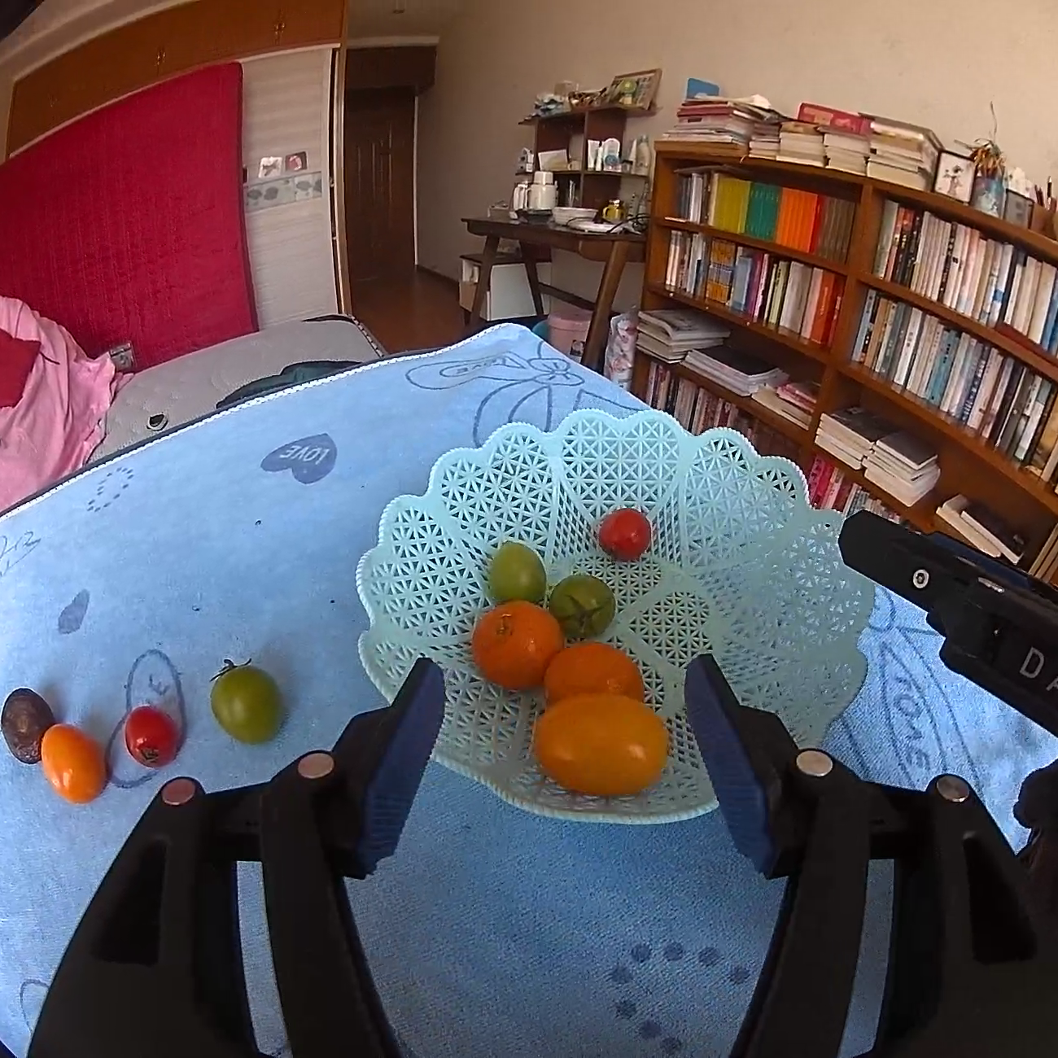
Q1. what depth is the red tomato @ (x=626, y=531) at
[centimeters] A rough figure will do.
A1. The depth is 26 centimeters.

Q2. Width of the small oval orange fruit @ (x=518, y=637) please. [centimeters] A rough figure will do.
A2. My estimate is 3 centimeters.

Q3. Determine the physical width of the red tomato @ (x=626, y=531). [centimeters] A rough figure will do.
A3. 3 centimeters wide.

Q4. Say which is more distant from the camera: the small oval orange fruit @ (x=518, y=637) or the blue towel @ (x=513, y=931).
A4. Farther: the small oval orange fruit

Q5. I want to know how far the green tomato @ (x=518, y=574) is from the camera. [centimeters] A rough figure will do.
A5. Depth: 24 centimeters.

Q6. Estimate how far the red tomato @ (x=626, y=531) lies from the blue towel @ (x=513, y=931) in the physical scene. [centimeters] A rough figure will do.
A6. approx 20 centimeters

